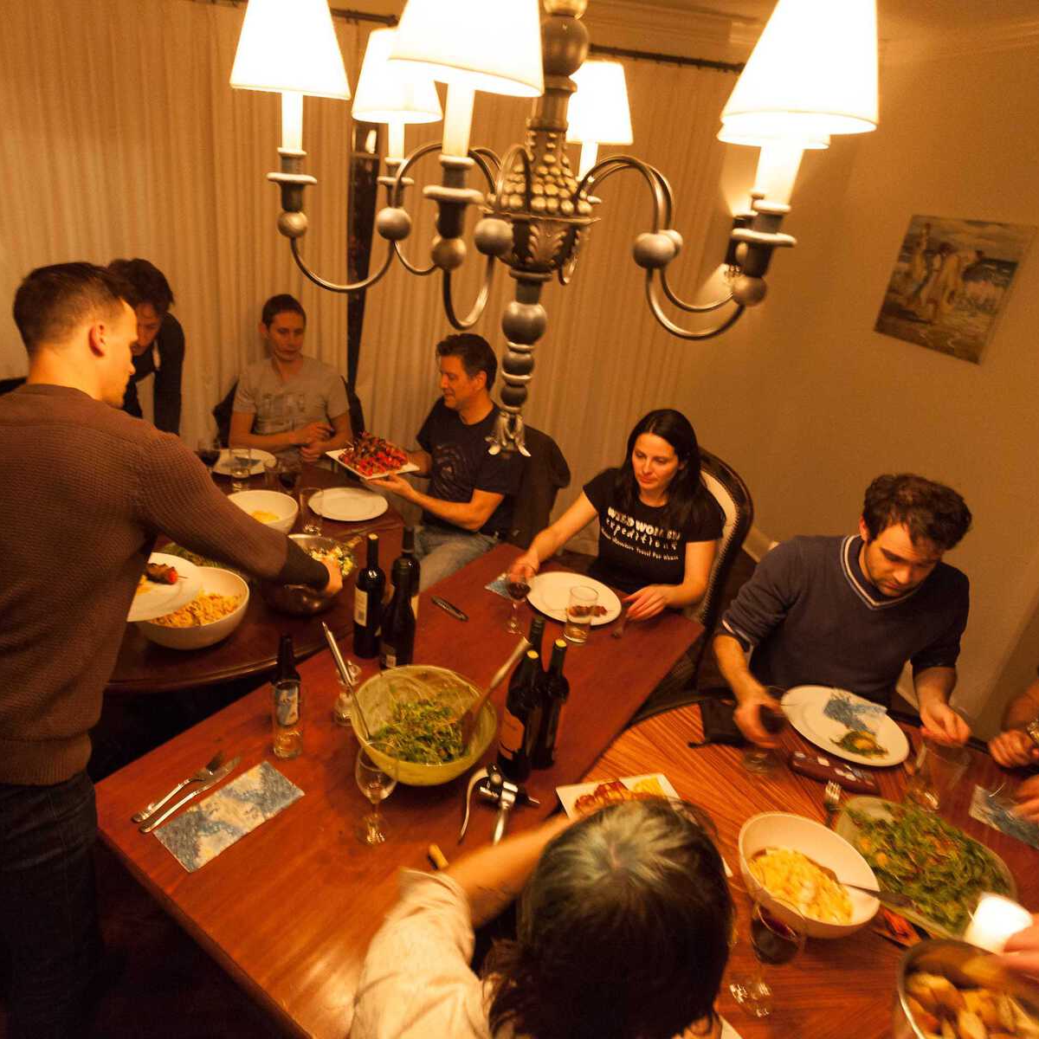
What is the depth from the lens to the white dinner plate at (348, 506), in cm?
271.5
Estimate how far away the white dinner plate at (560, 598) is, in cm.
229.5
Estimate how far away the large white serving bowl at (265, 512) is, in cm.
260.7
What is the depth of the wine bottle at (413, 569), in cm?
193.0
